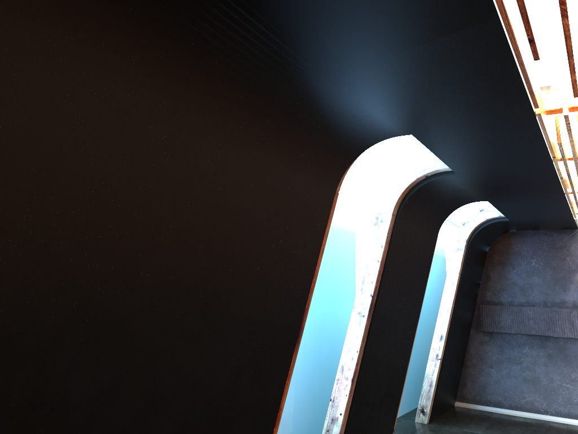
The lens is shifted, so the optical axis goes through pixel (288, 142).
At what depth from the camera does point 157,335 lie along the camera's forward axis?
265 centimetres

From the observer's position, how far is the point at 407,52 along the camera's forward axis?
257cm

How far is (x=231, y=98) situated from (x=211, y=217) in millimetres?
701

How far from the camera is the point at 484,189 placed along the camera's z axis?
221 inches

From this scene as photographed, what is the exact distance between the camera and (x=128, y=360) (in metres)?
2.51

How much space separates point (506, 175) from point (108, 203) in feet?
13.2

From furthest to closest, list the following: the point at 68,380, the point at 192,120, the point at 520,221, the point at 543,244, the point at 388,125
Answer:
1. the point at 543,244
2. the point at 520,221
3. the point at 388,125
4. the point at 192,120
5. the point at 68,380

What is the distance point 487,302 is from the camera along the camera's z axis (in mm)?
8965

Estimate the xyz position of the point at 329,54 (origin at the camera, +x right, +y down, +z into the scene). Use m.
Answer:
(0.22, -0.47, 2.62)

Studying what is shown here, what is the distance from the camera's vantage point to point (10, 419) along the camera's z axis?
204 cm

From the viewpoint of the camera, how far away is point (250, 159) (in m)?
3.08

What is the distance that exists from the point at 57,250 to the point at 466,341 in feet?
27.8

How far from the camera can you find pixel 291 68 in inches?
109

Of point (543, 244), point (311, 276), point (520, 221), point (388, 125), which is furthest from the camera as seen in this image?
point (543, 244)

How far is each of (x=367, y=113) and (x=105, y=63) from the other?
6.14ft

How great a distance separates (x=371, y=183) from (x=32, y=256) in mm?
6373

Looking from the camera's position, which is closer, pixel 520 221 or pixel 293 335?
pixel 293 335

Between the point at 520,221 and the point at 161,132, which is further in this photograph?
the point at 520,221

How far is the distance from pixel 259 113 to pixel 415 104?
1.04 metres

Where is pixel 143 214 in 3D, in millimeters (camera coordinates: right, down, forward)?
(-724, 356, 2457)

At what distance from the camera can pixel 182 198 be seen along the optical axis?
8.73ft

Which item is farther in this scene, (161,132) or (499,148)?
(499,148)

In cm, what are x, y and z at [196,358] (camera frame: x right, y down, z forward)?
(-55, 128, 294)
